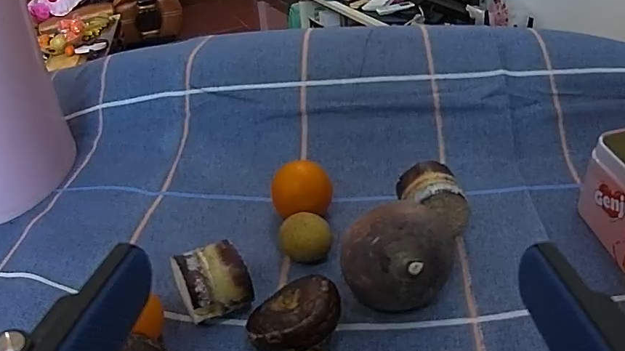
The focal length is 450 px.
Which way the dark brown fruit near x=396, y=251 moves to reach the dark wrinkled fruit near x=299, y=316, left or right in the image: left.
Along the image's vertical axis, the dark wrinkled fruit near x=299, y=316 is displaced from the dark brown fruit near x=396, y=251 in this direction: down.
